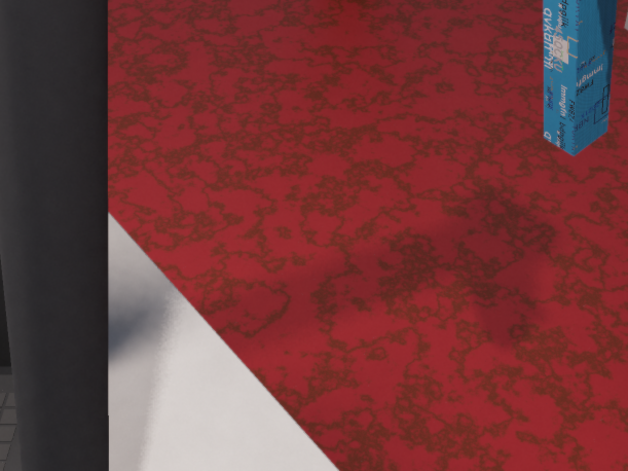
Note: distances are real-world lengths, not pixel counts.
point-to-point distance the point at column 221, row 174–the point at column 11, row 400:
4.2 ft
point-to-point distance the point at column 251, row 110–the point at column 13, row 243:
6.1 ft
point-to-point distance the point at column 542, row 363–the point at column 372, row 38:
4.2 ft
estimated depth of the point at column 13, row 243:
1.3 ft
